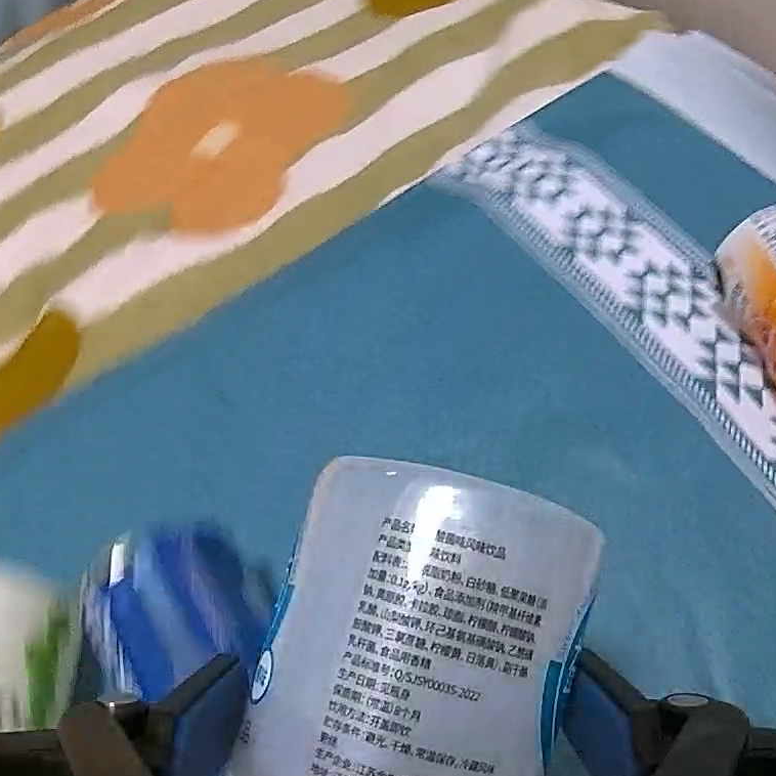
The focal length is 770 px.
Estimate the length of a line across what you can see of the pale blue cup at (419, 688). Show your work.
True size ≈ 5.0 cm
Opposite edges: (267, 647), (557, 726)
Apparent size = √((557 − 267)² + (726 − 647)²) = 301 px
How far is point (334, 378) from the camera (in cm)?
33.0
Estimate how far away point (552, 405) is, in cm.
30.9
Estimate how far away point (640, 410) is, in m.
0.303
